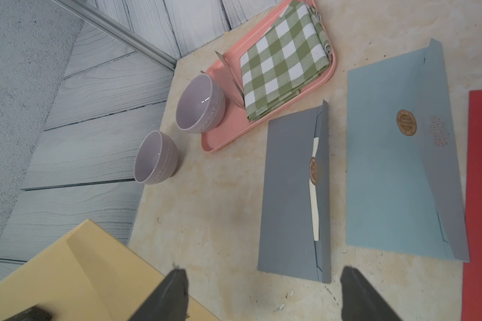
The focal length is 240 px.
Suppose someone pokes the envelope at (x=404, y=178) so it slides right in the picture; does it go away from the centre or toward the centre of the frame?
away from the centre
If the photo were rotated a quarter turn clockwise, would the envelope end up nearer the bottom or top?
bottom
